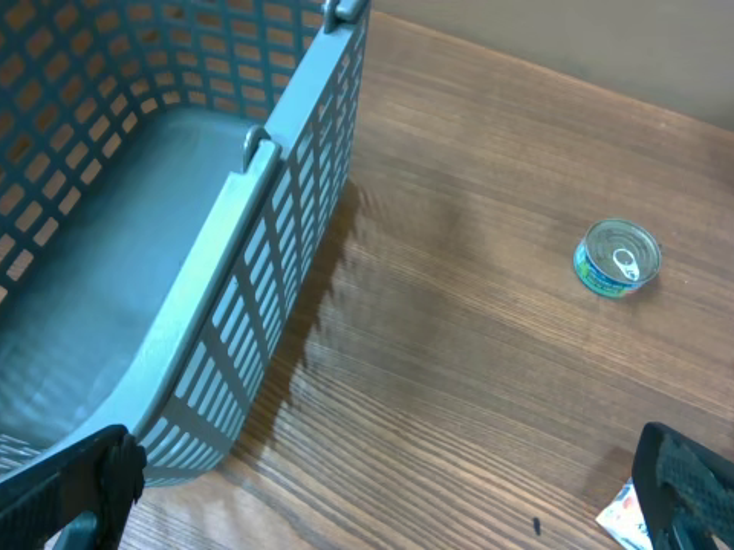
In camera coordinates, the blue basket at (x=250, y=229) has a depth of 0.189 metres.
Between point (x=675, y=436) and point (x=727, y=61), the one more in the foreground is point (x=675, y=436).
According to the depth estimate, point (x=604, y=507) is 0.391 metres from the camera.
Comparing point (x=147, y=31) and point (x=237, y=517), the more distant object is point (x=147, y=31).
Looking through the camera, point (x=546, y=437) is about 0.418 metres away.
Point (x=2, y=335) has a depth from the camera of 0.420 metres.
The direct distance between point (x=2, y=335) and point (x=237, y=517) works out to 0.247 metres.
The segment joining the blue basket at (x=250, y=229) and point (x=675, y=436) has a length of 0.151 metres.
